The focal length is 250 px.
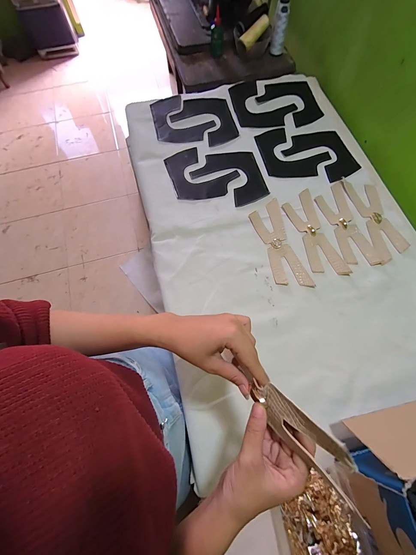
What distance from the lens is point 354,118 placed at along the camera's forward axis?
2.345 feet

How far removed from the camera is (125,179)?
5.249ft

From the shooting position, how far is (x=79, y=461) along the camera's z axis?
6.34 inches

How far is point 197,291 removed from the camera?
0.541 m

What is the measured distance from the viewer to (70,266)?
134.4 cm

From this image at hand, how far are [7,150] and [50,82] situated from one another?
2.555ft

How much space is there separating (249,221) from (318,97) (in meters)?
0.479

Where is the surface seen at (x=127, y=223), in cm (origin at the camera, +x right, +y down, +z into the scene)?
(-46.0, -31.1, 141.3)

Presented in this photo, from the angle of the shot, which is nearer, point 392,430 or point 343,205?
point 392,430

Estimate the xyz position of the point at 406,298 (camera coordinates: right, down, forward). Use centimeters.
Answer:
(41.0, 4.4, 50.9)

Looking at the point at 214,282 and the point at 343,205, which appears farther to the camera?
the point at 343,205

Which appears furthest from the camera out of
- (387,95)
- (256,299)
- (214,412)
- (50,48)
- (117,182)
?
(50,48)

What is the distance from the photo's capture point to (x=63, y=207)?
147.6 cm

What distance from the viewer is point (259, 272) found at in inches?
21.73

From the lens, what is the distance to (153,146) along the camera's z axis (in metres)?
0.694

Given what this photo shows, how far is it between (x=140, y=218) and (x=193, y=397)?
1.148 m

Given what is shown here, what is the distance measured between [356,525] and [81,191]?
5.835 ft

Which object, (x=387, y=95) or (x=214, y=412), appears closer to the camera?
(x=214, y=412)

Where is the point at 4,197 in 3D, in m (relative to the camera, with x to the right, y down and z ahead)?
(-1.244, -0.489, 1.508)

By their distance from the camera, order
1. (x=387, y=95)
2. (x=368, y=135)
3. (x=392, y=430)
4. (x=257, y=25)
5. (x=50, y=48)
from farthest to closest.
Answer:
(x=50, y=48) > (x=257, y=25) > (x=368, y=135) > (x=387, y=95) > (x=392, y=430)

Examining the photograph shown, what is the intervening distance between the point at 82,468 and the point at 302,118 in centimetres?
88.1

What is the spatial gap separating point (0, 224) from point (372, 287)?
1.833 meters

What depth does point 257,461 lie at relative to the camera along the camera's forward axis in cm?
23.8
